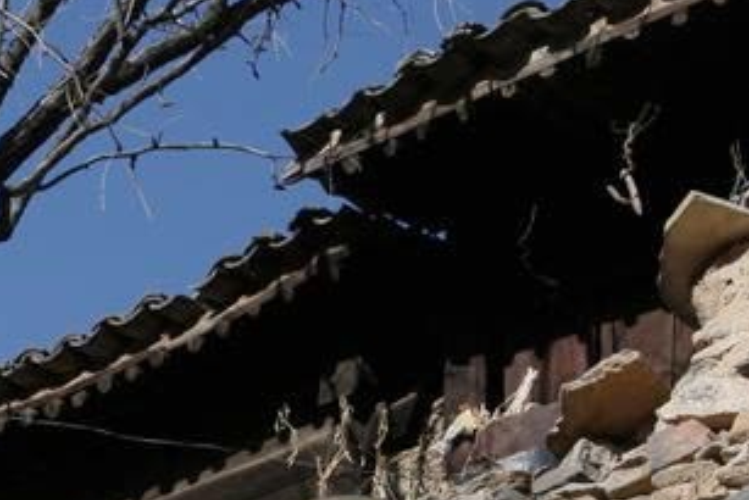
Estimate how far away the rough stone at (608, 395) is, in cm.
539.8
